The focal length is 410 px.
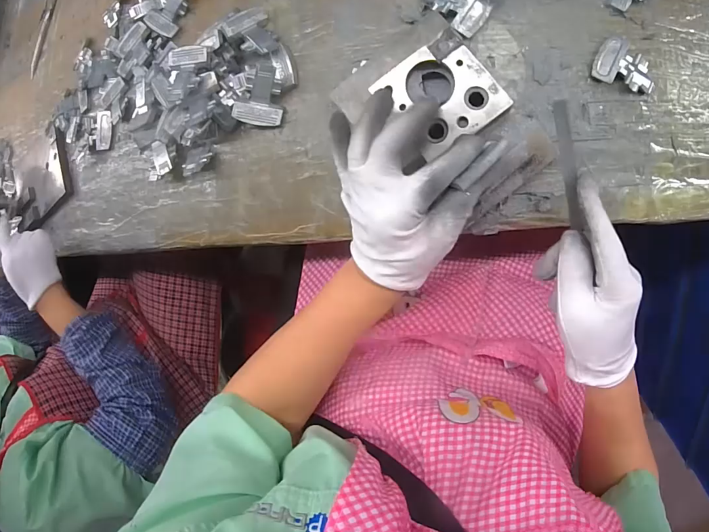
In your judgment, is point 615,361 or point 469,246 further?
point 469,246

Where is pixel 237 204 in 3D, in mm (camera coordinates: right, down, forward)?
(-119, -60, 394)

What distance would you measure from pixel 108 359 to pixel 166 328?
182mm

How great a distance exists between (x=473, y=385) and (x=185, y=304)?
0.497 metres

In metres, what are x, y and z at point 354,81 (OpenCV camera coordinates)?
(-0.004, -0.158, 0.322)

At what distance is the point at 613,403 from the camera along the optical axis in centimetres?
25.8

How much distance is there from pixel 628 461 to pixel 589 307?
17.5cm

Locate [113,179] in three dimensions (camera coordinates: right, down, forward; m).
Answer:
(-0.317, -0.102, 0.446)

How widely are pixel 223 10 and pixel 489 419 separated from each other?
1.543 ft

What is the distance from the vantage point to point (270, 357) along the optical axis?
0.320 meters

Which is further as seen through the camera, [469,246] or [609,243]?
[469,246]

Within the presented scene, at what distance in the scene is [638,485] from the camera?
0.790ft

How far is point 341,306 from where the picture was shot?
0.311m

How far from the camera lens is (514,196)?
321 millimetres

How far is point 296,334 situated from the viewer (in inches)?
12.47

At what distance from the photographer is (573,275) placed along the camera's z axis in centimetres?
24.6

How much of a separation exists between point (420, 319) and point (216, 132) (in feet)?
0.939

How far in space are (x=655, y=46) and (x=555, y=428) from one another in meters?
0.388

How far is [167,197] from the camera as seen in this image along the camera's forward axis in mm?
423

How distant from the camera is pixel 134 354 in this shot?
0.490m
